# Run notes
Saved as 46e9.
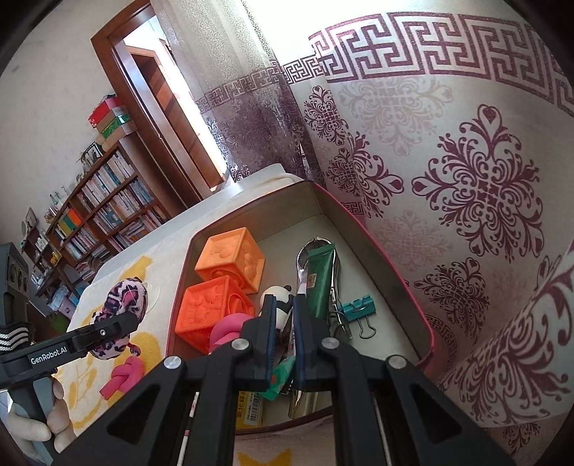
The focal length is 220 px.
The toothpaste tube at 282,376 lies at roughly 11.8cm from the camera.
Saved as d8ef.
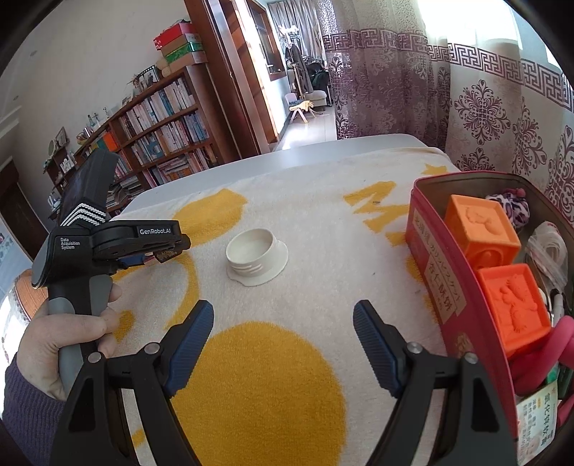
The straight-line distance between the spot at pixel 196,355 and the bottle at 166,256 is 19.1cm.
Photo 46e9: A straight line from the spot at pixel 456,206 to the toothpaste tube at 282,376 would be 20.0cm long.
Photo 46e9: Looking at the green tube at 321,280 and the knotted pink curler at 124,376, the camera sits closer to the green tube.
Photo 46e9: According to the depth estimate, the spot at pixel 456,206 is 15.3cm from the camera.
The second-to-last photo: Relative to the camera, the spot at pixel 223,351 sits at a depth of 7.3cm.
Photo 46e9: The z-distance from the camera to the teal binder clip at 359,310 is 16.1cm.
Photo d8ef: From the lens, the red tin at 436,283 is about 12.9cm away.
